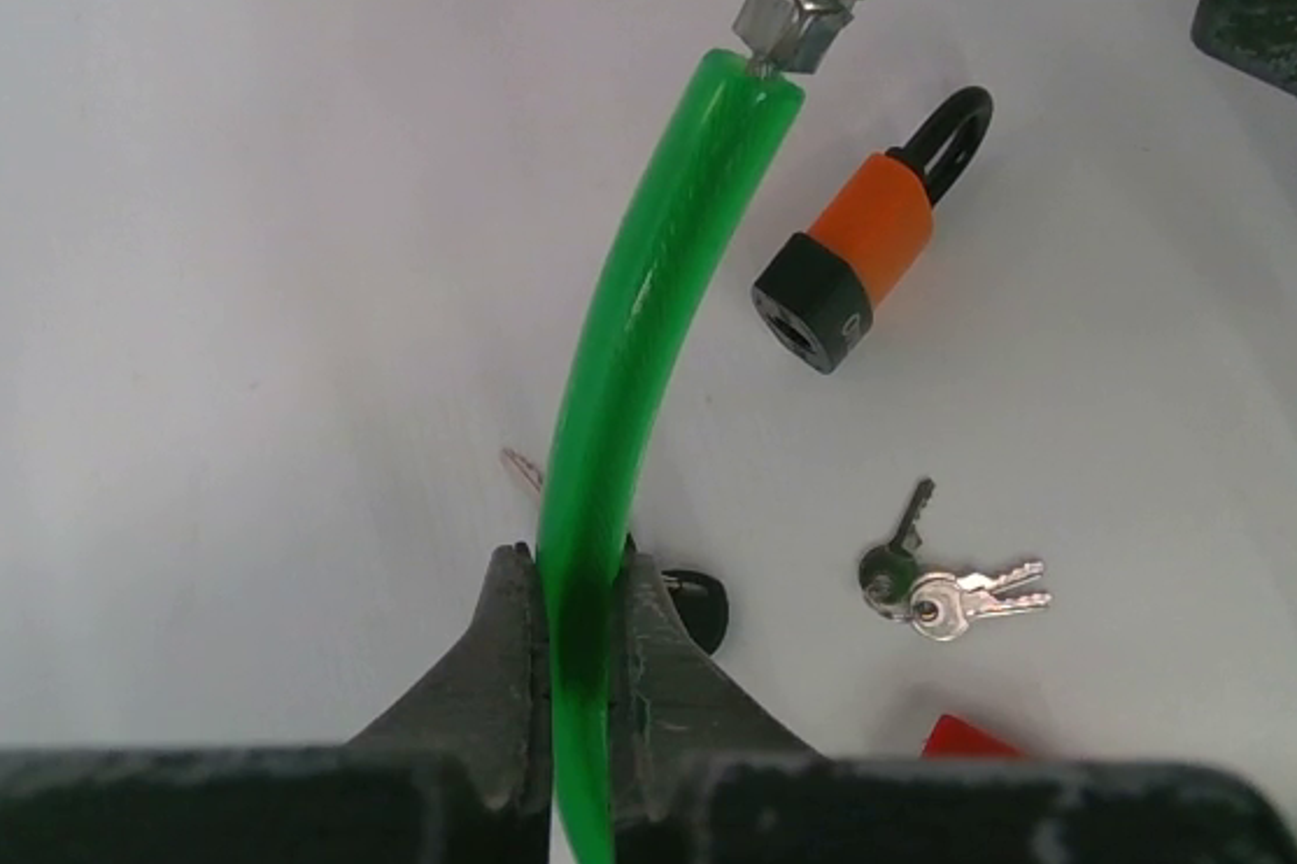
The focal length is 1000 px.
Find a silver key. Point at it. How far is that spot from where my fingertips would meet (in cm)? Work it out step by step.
Where the fingertips would meet: at (586, 571), depth ≈ 14.9 cm
Silver key: at (955, 599), depth ≈ 24.1 cm
Forward = object depth - fingertip depth = 24.1 - 14.9 = 9.2 cm
Right of the fingertips ≈ 8.7 cm
Down from the fingertips ≈ 1.8 cm
Straight-line distance = √(forward² + right² + down²) = √(9.2² + 8.7² + 1.8²) = 12.8 cm
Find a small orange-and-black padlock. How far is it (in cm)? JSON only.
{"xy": [839, 264], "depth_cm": 21.8}
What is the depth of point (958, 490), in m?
0.245
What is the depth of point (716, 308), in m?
0.274
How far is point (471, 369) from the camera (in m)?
0.301
